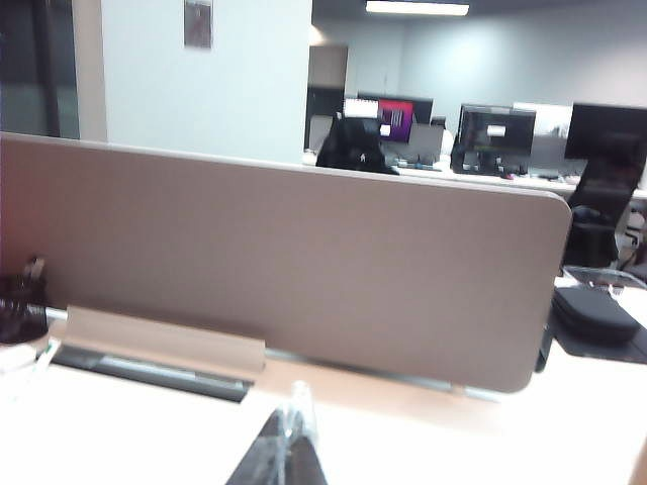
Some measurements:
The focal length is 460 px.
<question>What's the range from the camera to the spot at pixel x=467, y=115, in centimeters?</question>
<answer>332.5 centimeters</answer>
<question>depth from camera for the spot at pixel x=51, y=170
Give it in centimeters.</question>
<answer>76.7 centimeters</answer>
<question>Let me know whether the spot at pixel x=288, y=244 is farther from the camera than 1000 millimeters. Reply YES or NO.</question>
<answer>NO</answer>
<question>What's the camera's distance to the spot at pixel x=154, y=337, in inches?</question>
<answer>30.7 inches</answer>
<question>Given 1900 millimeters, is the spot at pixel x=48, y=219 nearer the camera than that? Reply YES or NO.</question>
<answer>YES</answer>
